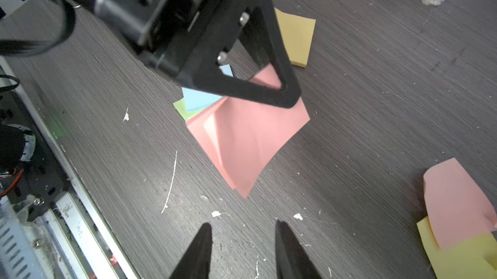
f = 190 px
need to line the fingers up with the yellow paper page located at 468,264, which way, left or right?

right

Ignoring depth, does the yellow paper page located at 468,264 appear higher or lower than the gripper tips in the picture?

lower

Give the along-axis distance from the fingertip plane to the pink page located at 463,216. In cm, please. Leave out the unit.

8.4

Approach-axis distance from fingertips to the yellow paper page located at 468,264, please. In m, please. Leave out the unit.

0.060

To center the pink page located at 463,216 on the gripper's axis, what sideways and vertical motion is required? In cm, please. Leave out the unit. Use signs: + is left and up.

[-23.8, -9.2]

